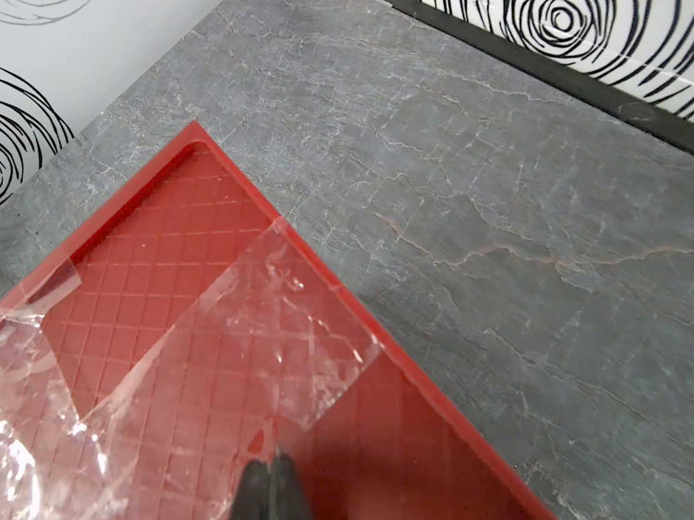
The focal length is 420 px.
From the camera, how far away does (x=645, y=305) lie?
0.311 metres

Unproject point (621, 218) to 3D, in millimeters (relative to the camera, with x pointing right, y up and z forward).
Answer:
(186, 29, 334)

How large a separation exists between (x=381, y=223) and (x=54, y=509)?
11.75 inches

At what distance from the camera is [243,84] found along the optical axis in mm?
474

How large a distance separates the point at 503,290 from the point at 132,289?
0.883 feet

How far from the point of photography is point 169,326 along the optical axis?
0.122 meters

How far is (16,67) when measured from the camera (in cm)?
47.5

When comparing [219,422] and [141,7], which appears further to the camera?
[141,7]

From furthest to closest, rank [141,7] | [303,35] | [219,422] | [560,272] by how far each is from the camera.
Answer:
[141,7] > [303,35] > [560,272] > [219,422]

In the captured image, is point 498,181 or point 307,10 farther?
point 307,10

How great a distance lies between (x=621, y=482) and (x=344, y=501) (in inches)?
9.63

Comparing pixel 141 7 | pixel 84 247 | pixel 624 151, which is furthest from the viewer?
pixel 141 7

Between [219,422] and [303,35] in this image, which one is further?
[303,35]

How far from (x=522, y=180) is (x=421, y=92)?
123mm

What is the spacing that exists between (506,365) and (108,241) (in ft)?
0.870

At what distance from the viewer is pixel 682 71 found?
0.357 meters

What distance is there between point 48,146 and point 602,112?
2.225ft

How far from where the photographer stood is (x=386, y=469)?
0.100 m

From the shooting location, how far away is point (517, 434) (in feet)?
0.969

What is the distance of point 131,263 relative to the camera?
13.4 cm

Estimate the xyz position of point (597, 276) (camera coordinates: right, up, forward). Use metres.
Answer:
(0.164, -0.009, 0.323)

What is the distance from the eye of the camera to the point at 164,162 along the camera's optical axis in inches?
5.59

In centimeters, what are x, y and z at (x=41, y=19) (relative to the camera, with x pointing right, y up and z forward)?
(-39.1, 29.0, 46.4)
